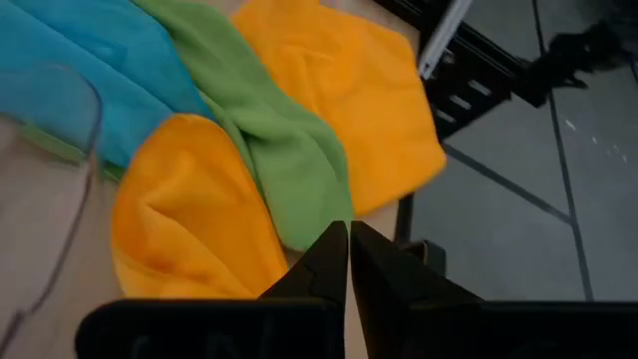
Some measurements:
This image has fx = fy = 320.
Prompt: How much farther away does the surface at (436, 50) sit than the surface at (348, 62)?
Response: 2.8 in

